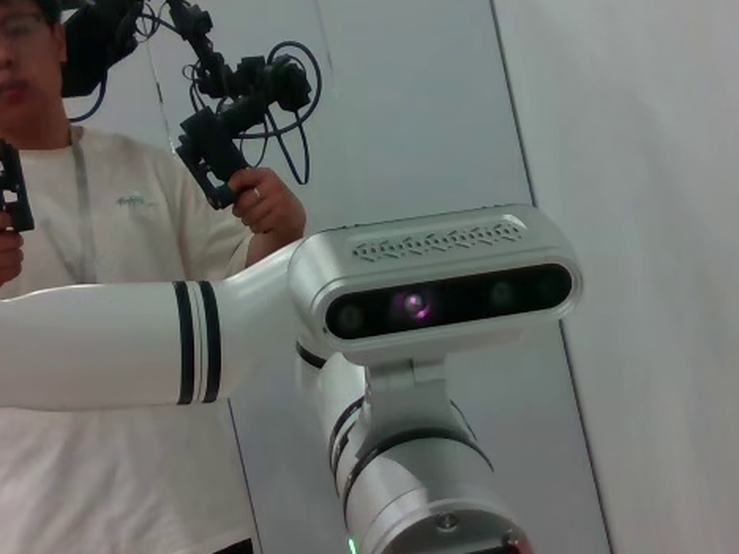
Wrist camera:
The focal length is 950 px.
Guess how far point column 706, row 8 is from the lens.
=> ~112.7 centimetres.
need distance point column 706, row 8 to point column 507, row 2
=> ~59.7 centimetres.
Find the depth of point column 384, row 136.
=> ~169.3 centimetres.
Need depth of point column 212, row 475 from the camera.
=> ~131.1 centimetres.
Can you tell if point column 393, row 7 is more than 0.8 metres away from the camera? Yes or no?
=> Yes.
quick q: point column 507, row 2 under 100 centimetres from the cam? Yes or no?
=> No.
